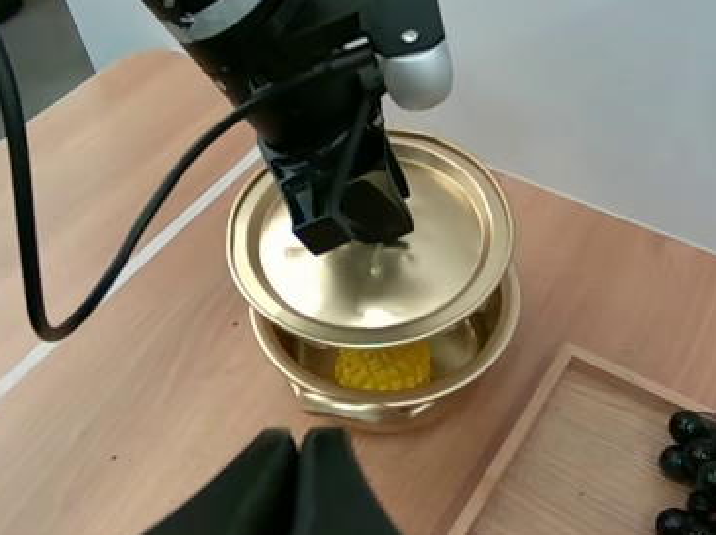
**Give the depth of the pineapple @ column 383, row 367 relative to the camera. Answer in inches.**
about 17.7 in

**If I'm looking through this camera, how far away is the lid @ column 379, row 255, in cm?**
about 44.4 cm

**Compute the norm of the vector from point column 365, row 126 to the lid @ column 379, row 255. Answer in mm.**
about 100 mm

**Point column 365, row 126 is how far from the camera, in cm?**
about 36.6 cm

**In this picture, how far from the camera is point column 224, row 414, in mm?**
about 503 mm

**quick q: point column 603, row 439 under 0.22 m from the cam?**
no

